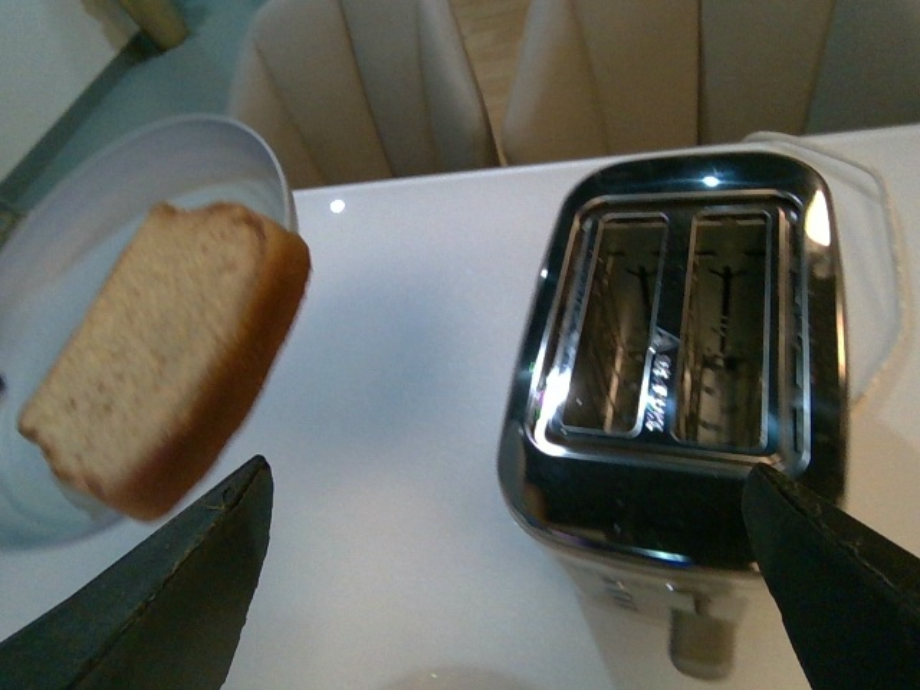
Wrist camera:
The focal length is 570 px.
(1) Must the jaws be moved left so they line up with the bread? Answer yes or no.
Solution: yes
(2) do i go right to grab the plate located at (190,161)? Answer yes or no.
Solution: no
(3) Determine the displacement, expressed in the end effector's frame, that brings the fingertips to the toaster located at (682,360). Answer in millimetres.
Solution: right: 100; down: 74; forward: 165
